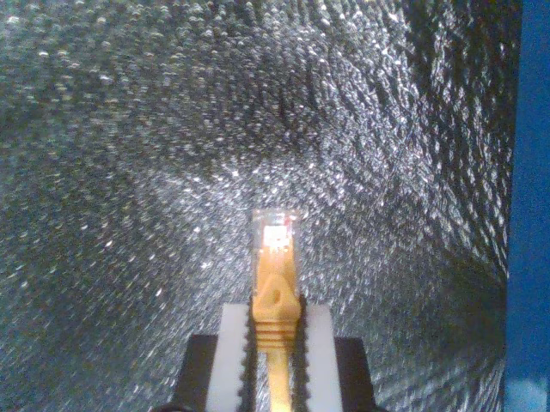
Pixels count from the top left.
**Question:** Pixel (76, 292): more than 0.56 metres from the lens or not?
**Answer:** no

